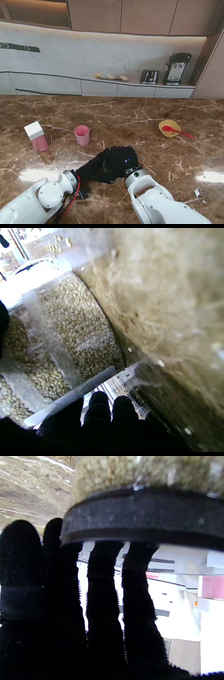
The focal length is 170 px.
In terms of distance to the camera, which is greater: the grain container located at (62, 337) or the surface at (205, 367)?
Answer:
The grain container located at (62, 337)
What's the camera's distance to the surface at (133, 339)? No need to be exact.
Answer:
8 cm
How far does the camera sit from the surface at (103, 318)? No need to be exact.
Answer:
9 cm
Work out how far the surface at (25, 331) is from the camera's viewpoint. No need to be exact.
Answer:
8 cm
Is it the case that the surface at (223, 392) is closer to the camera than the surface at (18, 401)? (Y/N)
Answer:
Y
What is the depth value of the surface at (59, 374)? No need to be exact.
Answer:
8 cm
